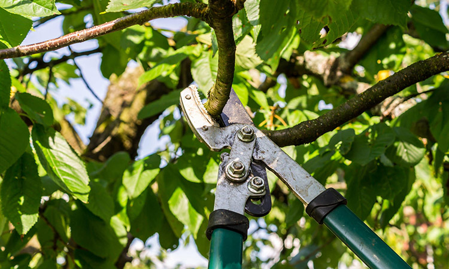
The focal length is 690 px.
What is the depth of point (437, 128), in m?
0.882
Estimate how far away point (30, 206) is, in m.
0.822
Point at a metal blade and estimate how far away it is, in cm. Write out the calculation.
Location: (257, 167)
Edge pixels: (230, 89), (264, 215)
Apparent size = sqrt((264 - 230)**2 + (215 - 89)**2) = 131 px
True size ~ 13.6 cm
Distance from the camera = focal length * true size / apparent size = 690 * 13.6 / 131 = 71.6 cm
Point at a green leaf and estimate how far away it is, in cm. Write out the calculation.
Location: (61, 162)
Edge pixels: (35, 125), (88, 199)
Apparent size = sqrt((88 - 35)**2 + (199 - 125)**2) = 91 px
True size ~ 11.0 cm
Distance from the camera = focal length * true size / apparent size = 690 * 11.0 / 91 = 83.4 cm
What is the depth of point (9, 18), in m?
0.705
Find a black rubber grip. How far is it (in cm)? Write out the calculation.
Location: (227, 222)
Edge pixels: (209, 220), (249, 225)
Apparent size = sqrt((249 - 209)**2 + (225 - 220)**2) = 40 px
True size ~ 3.6 cm
Distance from the camera = focal length * true size / apparent size = 690 * 3.6 / 40 = 62.1 cm
